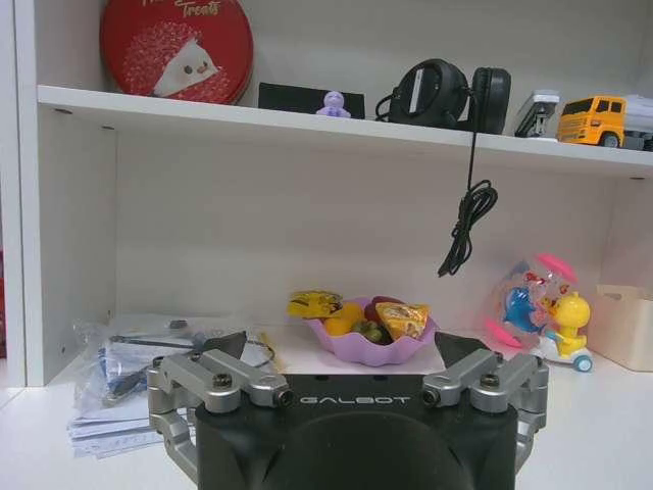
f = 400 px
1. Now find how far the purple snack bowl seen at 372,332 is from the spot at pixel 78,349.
About 414mm.
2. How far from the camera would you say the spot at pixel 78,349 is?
About 549mm.
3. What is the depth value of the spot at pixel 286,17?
About 661mm.
